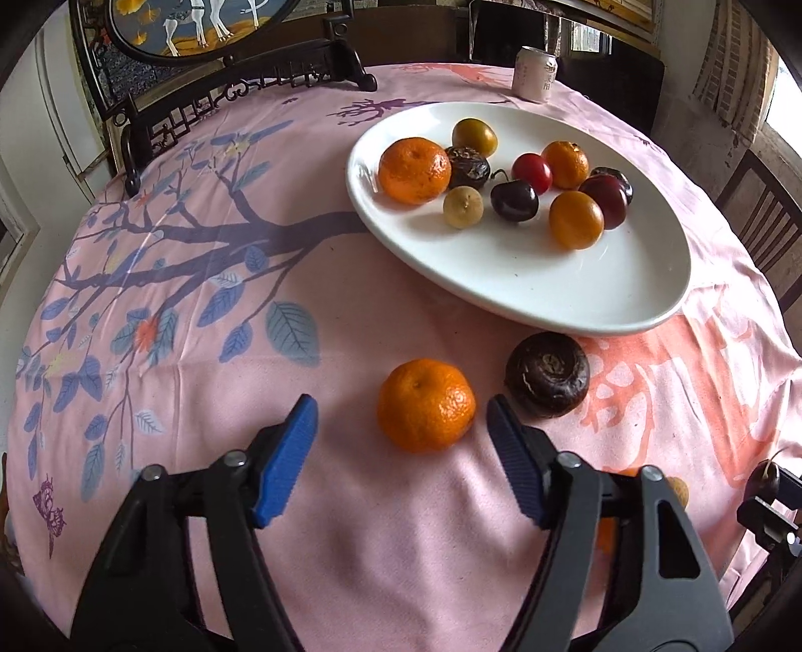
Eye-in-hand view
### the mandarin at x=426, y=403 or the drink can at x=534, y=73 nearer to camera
mandarin

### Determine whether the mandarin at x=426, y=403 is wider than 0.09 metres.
Nope.

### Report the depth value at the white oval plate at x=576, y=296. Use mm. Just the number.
154

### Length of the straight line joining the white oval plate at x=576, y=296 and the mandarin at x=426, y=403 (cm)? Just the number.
11.2

